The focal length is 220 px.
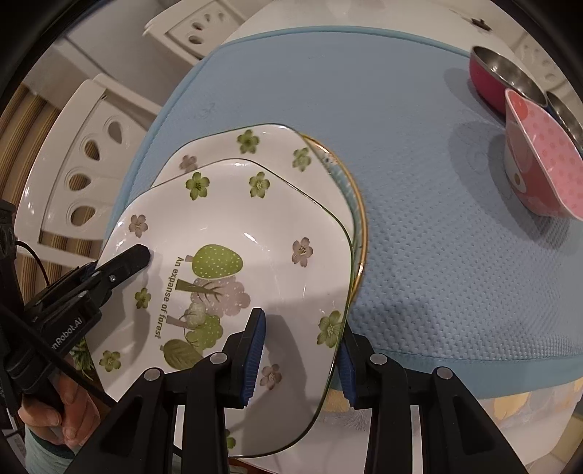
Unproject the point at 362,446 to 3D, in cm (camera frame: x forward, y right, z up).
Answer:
(13.3, 5.8, -15.8)

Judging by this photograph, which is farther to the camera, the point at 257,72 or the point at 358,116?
the point at 257,72

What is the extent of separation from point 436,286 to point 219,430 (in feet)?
0.53

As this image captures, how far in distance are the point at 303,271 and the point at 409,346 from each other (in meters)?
0.10

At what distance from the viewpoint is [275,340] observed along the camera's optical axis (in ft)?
0.38

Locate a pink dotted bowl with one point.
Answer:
(539, 171)

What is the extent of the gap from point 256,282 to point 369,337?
0.286 ft

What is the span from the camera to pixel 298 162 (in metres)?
0.13

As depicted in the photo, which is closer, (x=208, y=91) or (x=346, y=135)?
(x=346, y=135)

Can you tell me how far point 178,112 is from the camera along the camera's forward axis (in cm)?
24.4

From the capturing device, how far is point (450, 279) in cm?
14.0

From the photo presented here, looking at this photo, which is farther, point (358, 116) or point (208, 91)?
point (208, 91)

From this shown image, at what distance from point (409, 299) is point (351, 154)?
126mm

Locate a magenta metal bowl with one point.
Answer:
(499, 76)

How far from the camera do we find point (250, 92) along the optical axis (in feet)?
0.71

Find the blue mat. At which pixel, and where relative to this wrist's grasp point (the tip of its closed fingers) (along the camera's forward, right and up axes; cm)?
(437, 237), offset (1.8, 11.0, 5.3)

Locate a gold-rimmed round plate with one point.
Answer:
[359, 204]

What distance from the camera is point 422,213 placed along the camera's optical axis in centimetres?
15.3

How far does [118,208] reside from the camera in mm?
233

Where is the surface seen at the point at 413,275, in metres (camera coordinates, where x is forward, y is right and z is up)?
(0.148, 0.087, -0.012)

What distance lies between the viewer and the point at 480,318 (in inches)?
4.99
